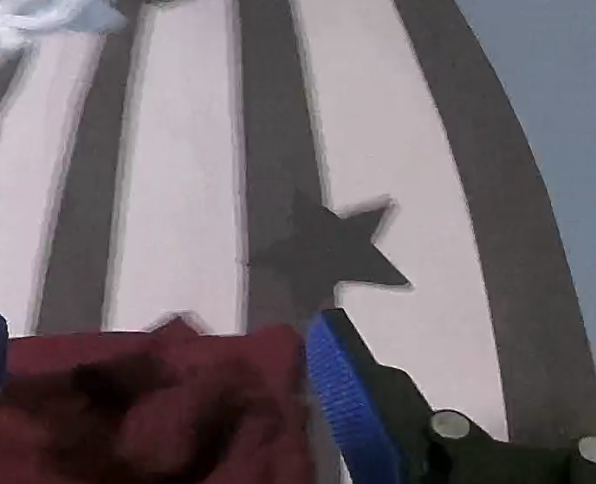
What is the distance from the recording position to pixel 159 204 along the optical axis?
258mm

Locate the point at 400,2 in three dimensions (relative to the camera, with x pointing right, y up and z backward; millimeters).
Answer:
(71, 144, -307)

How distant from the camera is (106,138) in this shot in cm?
28.6

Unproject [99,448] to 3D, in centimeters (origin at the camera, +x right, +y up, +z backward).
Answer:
(-7.2, -8.2, -18.7)

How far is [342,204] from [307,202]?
0.016 meters

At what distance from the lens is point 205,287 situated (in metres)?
0.233

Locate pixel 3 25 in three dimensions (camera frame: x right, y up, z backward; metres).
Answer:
(-0.243, 0.183, -0.375)

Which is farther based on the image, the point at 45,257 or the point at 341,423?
the point at 45,257

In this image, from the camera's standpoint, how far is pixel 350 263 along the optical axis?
0.229 metres

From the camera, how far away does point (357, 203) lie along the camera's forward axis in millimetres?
242

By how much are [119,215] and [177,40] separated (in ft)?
0.433

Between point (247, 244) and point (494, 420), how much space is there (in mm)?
132

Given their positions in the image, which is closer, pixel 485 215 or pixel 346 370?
pixel 346 370

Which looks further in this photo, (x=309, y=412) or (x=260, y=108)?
(x=260, y=108)

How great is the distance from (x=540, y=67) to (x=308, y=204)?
15.6 cm

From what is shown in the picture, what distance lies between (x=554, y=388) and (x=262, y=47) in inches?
9.47

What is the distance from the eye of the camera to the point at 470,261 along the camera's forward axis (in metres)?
0.221

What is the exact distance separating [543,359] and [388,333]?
0.066 meters

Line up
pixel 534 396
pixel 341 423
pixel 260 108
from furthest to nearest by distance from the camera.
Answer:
pixel 260 108 > pixel 534 396 > pixel 341 423

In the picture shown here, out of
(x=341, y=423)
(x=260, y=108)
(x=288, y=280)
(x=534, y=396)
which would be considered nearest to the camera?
(x=341, y=423)

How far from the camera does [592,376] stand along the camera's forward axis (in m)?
0.189

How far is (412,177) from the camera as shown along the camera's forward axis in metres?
0.244

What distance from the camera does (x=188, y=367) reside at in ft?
0.662
